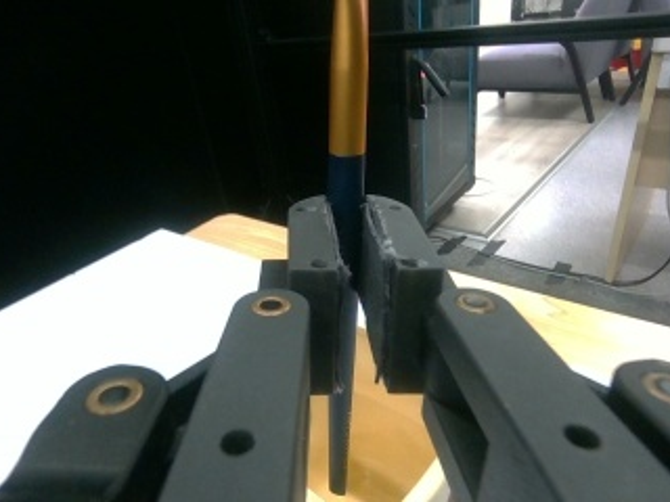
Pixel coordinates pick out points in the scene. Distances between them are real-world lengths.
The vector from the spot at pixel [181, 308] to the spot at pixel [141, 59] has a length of 35.2 inches.
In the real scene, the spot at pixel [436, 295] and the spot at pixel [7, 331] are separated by 19.9 inches, point to point.
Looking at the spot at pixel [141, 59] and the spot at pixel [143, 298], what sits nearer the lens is the spot at pixel [143, 298].
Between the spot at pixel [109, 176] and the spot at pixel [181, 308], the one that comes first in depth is the spot at pixel [181, 308].
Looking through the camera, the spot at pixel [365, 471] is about 10.2 inches away.
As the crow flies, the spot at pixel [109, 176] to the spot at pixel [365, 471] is 40.1 inches.
